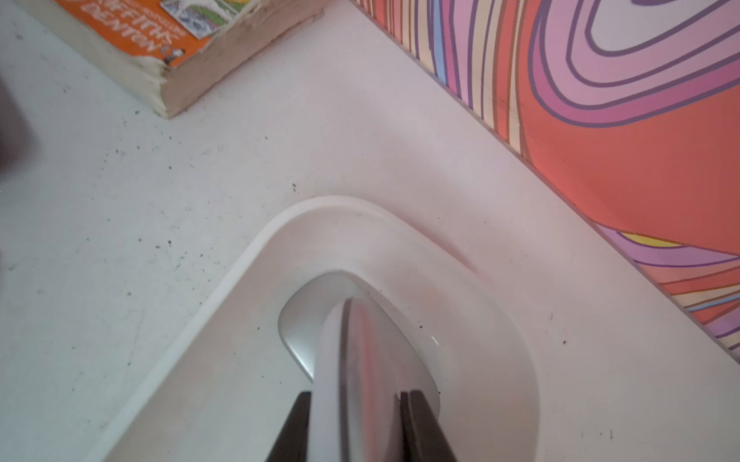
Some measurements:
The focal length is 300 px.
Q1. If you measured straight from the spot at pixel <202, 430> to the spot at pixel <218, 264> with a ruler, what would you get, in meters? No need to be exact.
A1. ~0.08 meters

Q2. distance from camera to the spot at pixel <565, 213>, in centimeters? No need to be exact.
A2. ~33 centimeters

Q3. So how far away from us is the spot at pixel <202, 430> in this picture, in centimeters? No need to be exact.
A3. ~15 centimeters

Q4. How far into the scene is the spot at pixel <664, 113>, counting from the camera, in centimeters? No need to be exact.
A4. ~28 centimeters

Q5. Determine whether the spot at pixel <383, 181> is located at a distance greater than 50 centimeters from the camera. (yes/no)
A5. no

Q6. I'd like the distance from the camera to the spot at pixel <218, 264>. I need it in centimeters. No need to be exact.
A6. ~18 centimeters

